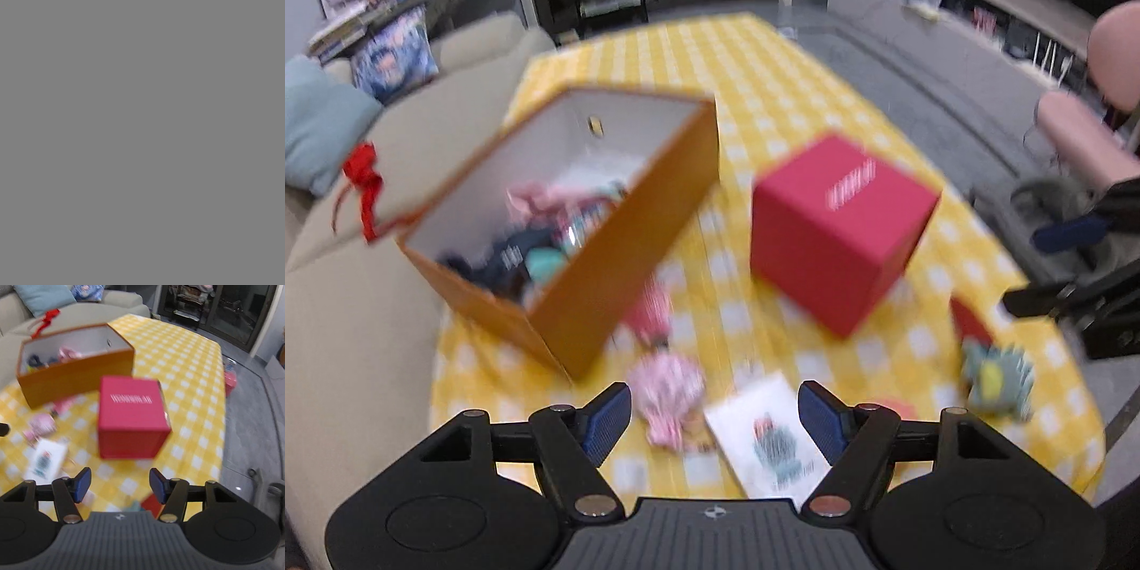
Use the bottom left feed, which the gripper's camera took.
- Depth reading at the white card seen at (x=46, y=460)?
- 0.293 metres.
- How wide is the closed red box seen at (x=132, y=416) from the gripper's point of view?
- 0.108 metres.
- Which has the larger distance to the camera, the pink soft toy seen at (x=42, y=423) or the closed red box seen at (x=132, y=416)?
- The pink soft toy.
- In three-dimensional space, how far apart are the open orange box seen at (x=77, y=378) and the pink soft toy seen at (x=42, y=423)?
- 0.131 metres.
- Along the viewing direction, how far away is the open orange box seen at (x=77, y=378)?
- 0.367 metres.
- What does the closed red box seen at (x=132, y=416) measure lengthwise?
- 0.154 metres.
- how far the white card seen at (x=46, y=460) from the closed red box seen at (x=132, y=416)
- 0.185 metres.
